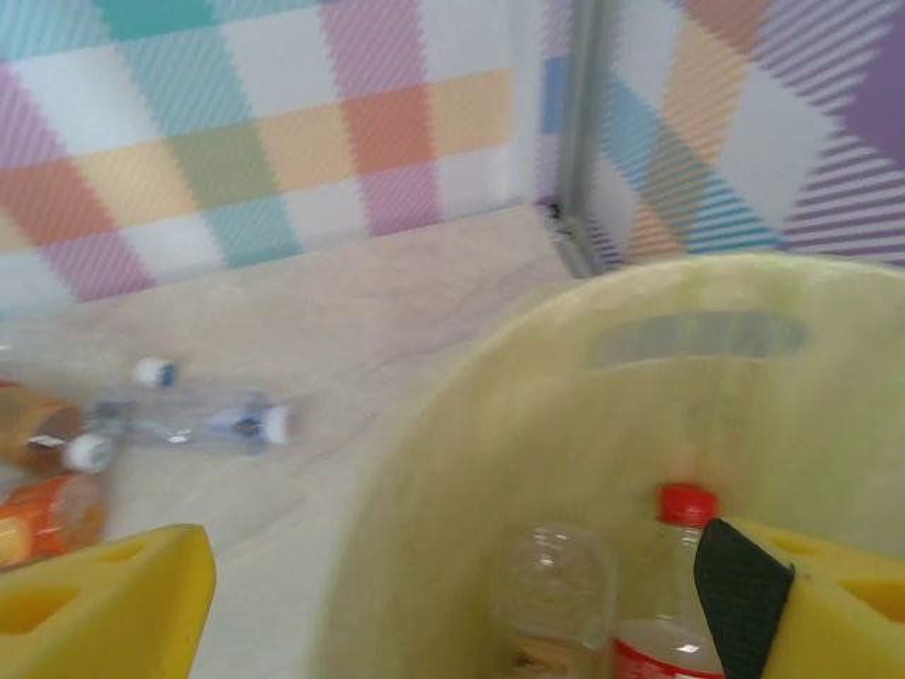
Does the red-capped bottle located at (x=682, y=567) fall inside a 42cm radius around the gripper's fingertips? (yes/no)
Yes.

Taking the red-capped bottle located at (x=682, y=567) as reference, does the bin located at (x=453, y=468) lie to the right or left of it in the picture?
Left.

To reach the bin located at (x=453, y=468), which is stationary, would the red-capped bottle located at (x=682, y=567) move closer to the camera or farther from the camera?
Closer.

